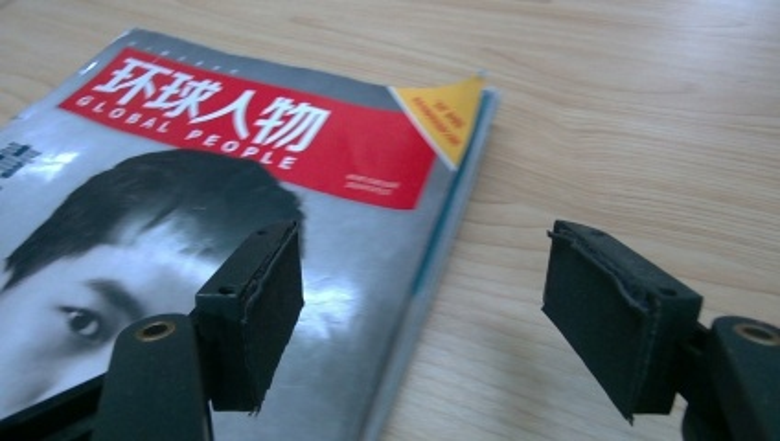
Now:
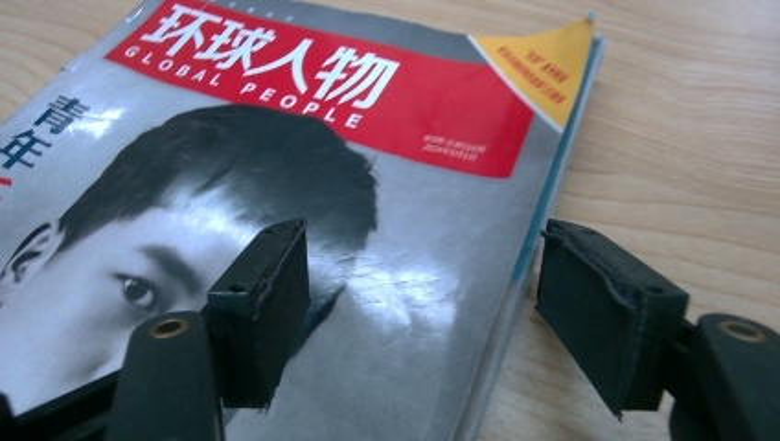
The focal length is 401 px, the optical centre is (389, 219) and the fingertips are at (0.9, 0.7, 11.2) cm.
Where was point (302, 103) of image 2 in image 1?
[242, 148]
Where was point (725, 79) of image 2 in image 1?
[599, 124]
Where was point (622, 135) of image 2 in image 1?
[517, 170]
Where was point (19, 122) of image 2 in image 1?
out of view
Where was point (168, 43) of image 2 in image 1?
[120, 93]
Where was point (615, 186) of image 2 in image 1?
[509, 214]
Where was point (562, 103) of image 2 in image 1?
[457, 146]
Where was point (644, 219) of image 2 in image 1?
[531, 241]
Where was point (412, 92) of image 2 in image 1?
[339, 137]
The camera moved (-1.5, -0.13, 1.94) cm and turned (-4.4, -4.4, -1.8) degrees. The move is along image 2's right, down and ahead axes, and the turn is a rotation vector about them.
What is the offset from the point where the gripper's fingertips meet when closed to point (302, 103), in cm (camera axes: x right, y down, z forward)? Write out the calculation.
Match in image 1: (242, 148)
Lens distortion: small
Corrected for the turn = (242, 148) rotated by (4.4, 4.4, 1.8) degrees = (277, 114)
Disparity in x = 277 − 302 = -25 px
Pixels from centre = 277 − 389 = -112 px
Depth = (focal length × move right − pixels from centre × move ahead) / disparity = (401 × (-1.5) − (-112) × 1.94) / (-25) = (-601.5 − (-217.28)) / (-25) = -384.22 / (-25) = 15.4 cm
Right of the camera = (x − centre x) × depth / focal length = (302 − 389) × 15.4 / 401 = -3.3 cm
Down from the camera = (y − centre y) × depth / focal length = (103 − 219) × 15.4 / 401 = -4.5 cm
Offset = (right, down, depth) − fingertips = (-3.3, -4.5, 15.4) − (0.9, 0.7, 11.2) = (-4.2, -5.2, 4.2) cm
Is that point where the fingertips would close? no
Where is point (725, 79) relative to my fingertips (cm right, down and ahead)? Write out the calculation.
Match in image 1: (599, 124)
Lens distortion: small
Corrected for the turn = (599, 124) rotated by (4.4, 4.4, 1.8) degrees = (649, 93)
Disparity in x = 649 − 725 = -76 px
Pixels from centre = 649 − 389 = 260 px
Depth = (focal length × move right − pixels from centre × move ahead) / disparity = (401 × (-1.5) − 260 × 1.94) / (-76) = (-601.5 − 504.4) / (-76) = -1105.9 / (-76) = 14.6 cm
Right of the camera ≈ 12.4 cm
Down from the camera ≈ -5.2 cm
Offset = (right, down, depth) − fingertips = (12.4, -5.2, 14.6) − (0.9, 0.7, 11.2) = (11.5, -5.9, 3.4) cm
Is that point where the fingertips would close? no
